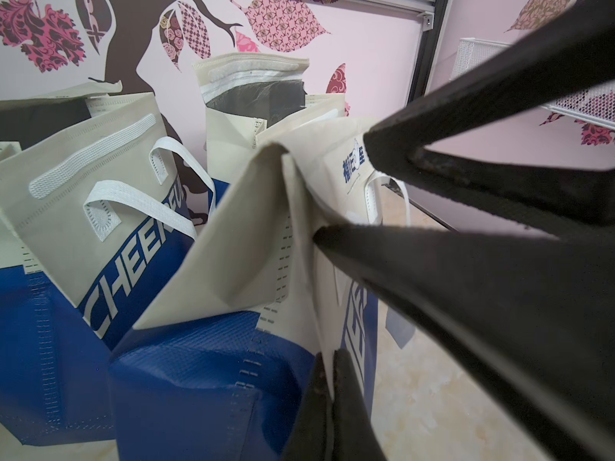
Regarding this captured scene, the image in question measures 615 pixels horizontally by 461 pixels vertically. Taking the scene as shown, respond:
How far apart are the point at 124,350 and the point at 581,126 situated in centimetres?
65.2

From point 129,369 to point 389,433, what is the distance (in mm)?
287

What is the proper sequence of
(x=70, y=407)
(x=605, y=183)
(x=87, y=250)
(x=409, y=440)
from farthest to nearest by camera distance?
(x=409, y=440), (x=70, y=407), (x=87, y=250), (x=605, y=183)

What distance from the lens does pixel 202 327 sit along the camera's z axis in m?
0.103

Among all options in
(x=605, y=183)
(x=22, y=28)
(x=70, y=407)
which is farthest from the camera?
(x=22, y=28)

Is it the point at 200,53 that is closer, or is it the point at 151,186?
the point at 151,186

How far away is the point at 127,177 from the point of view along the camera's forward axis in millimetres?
217

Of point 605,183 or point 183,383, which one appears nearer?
point 605,183

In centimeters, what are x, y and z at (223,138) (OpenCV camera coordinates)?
(-8.6, -9.0, 27.3)

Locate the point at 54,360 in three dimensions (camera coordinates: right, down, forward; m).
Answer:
(-0.162, 0.078, 0.184)

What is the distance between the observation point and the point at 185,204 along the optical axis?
0.311 m

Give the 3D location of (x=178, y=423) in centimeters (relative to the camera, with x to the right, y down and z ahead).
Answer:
(-4.7, 6.7, 10.3)

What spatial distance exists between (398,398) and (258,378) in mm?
282

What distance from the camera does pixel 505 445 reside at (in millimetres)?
272

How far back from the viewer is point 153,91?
0.450m

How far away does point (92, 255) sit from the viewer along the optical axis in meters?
0.190

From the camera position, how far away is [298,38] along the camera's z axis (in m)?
0.499

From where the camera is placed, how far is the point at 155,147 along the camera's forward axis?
0.246 metres

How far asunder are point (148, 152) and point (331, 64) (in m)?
0.460

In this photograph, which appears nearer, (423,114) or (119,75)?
(423,114)

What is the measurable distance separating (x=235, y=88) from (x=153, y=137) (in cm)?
9.9

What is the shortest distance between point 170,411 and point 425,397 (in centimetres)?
31.0

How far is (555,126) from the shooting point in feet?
1.423
